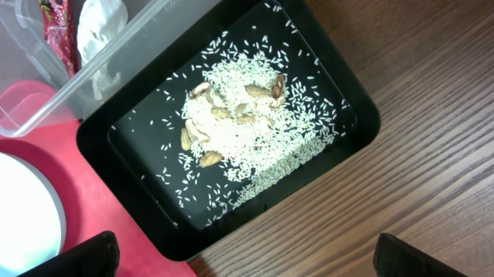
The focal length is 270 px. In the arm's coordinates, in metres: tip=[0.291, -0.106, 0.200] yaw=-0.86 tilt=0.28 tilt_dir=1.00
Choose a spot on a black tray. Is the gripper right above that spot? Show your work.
Black tray: at (121, 152)
Where the gripper would land: (262, 149)
Gap right in the picture ≈ -0.169 m
Gap up in the picture ≈ -0.008 m
Picture right, in the arm's axes = (cos(yaw), sin(yaw)) = (cos(-0.86), sin(-0.86)) = (0.652, -0.758)
Picture up, in the arm's axes = (-sin(yaw), cos(yaw)) = (0.758, 0.652)
Move = gap right × picture right + gap up × picture up = -0.169 × (0.652, -0.758) + (-0.008) × (0.758, 0.652) = (-0.116, 0.123) m
Target = tip + move = (0.291, -0.106) + (-0.116, 0.123) = (0.175, 0.017) m
Length of the move = √((-0.116)² + 0.123²) = 0.169 m
Lined up (within 0.02 m)? 0.169 ≥ 0.02, so no
